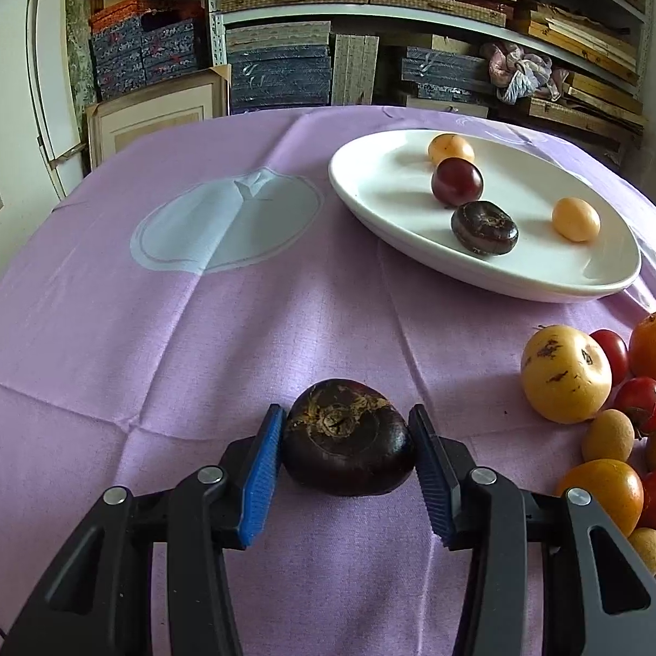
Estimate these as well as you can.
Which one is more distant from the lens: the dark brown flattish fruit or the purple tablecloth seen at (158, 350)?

purple tablecloth

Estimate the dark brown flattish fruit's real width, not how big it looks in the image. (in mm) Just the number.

43

